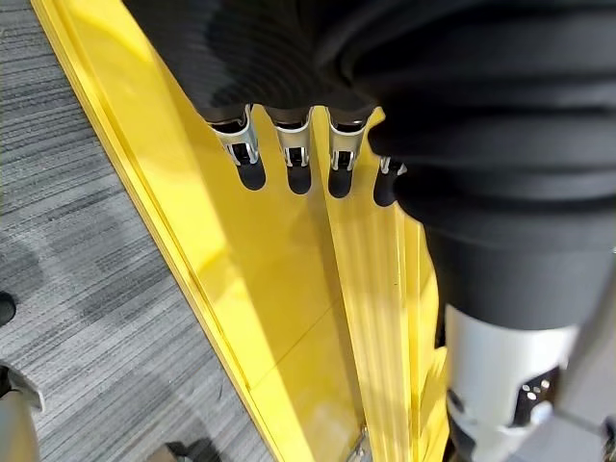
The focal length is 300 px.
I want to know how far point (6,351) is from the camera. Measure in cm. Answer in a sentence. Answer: The estimated depth of point (6,351) from the camera is 44.9 cm.
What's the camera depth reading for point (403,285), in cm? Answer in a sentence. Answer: The distance from the camera to point (403,285) is 17.3 cm.
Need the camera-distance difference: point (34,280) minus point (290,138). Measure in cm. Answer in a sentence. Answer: In this image, point (34,280) is behind point (290,138) by roughly 32.6 cm.
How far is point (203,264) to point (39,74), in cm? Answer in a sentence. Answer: Measured in 3D, the distance from point (203,264) to point (39,74) is 36.3 cm.
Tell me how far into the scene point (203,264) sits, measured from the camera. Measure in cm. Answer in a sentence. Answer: The camera sees point (203,264) at a depth of 44.7 cm.
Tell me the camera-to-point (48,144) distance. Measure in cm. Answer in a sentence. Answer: Point (48,144) has a depth from the camera of 45.0 cm.
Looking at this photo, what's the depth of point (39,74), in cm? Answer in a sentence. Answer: The estimated depth of point (39,74) from the camera is 43.4 cm.
